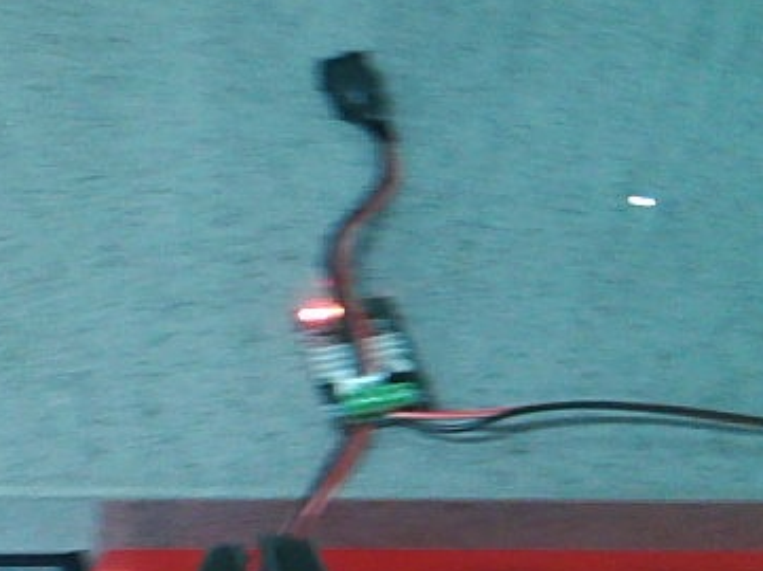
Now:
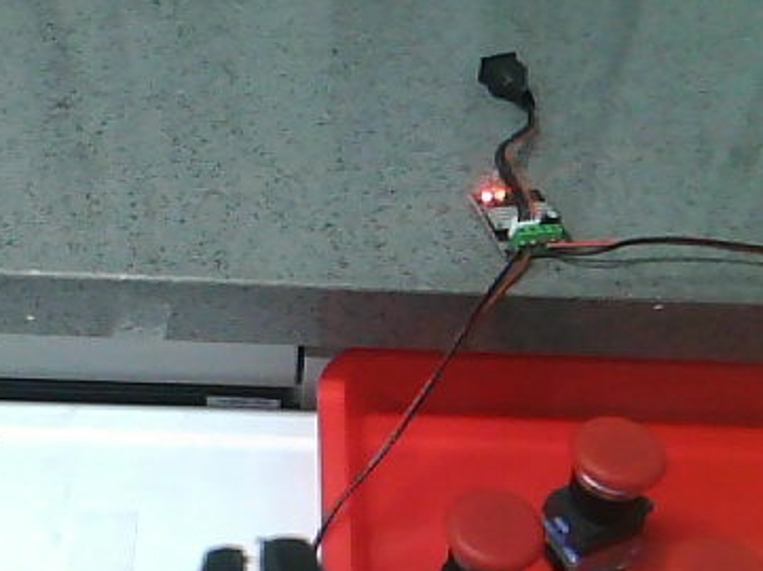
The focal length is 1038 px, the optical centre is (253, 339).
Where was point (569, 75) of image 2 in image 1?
[447, 73]
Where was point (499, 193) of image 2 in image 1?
[332, 313]
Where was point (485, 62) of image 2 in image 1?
[323, 66]
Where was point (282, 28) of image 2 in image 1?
out of view
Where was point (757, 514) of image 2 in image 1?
out of view
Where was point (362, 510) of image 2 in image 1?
out of view
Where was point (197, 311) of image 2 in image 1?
out of view
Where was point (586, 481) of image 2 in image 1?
out of view
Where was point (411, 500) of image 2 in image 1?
out of view
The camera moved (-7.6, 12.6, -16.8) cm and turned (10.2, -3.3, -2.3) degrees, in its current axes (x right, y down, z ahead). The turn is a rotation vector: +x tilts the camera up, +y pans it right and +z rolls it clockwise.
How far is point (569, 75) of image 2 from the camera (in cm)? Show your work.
Same point in image 1: (447, 73)
Lens distortion: small
With the camera's turn undone = (447, 73) rotated by (-10.2, 3.3, 2.3) degrees = (510, 270)
Shift in y = 270 - 75 = 195 px
Pixels from centre = 270 - 339 = -69 px
Depth = (focal length × move down - pixels from centre × move ahead) / shift = (1038 × 12.6 - (-69) × (-16.8)) / 195 = (13078.8 - 1159.2) / 195 = 11919.6 / 195 = 61.1 cm
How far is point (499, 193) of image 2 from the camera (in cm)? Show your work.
Same point in image 1: (332, 313)
Lens distortion: small
With the camera's turn undone = (332, 313) rotated by (-10.2, 3.3, 2.3) degrees = (391, 504)
Shift in y = 504 - 193 = 311 px
Pixels from centre = 504 - 339 = 165 px
Depth = (focal length × move down - pixels from centre × move ahead) / shift = (1038 × 12.6 - 165 × (-16.8)) / 311 = (13078.8 - (-2772)) / 311 = 15850.8 / 311 = 51.0 cm
